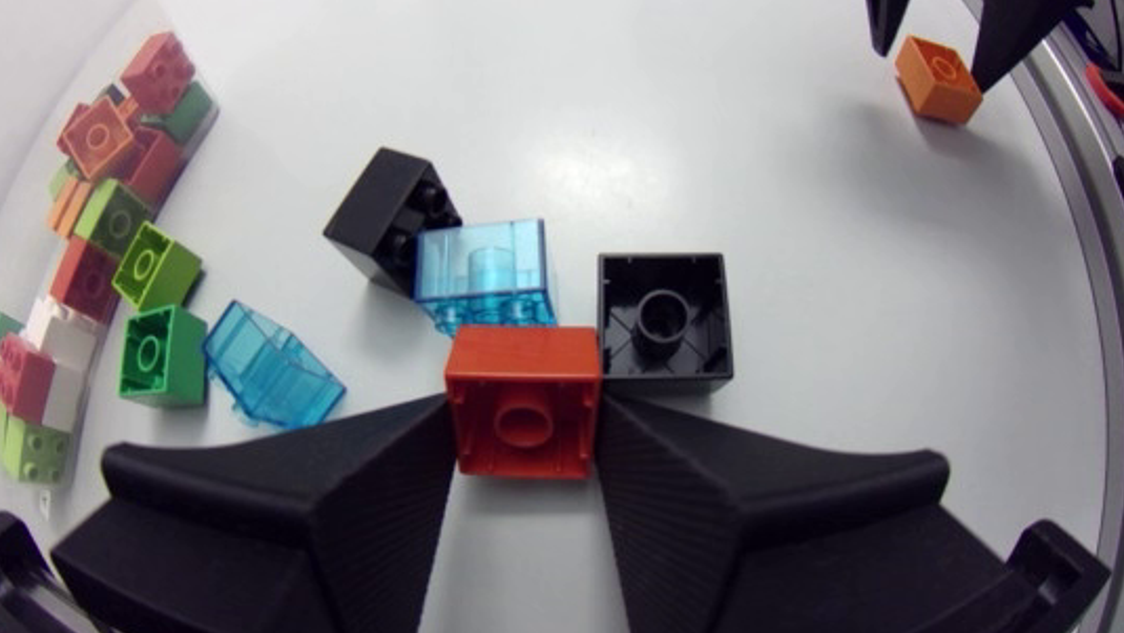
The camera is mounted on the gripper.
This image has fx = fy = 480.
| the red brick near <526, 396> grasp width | 3.1 cm |
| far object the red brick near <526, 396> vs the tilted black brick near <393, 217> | the tilted black brick |
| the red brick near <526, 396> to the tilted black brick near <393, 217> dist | 5.9 cm |
